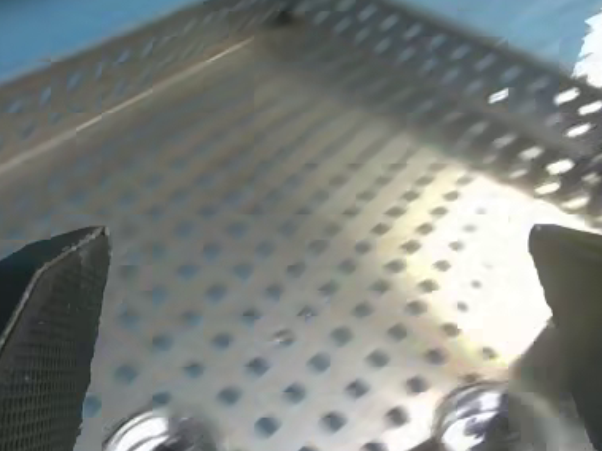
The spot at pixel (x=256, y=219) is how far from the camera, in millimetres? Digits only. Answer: 245
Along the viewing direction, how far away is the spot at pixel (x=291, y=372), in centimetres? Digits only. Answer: 20
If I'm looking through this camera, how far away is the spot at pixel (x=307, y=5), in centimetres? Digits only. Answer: 36
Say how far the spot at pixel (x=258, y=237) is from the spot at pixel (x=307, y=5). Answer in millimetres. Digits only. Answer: 185
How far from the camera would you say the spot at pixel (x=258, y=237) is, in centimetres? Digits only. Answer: 24
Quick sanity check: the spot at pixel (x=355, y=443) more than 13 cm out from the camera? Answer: Yes
